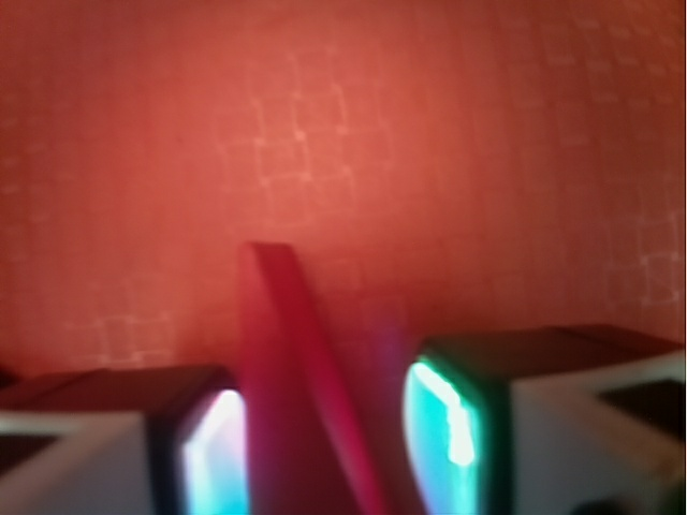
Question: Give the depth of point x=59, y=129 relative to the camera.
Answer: 8.7 cm, roughly.

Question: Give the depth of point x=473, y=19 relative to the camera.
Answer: 7.9 cm, roughly.

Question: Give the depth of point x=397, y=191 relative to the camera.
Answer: 8.0 cm, roughly.

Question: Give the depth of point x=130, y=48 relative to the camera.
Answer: 8.5 cm, roughly.

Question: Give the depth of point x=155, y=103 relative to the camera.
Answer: 8.5 cm, roughly.

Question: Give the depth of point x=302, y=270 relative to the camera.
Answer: 8.1 cm, roughly.

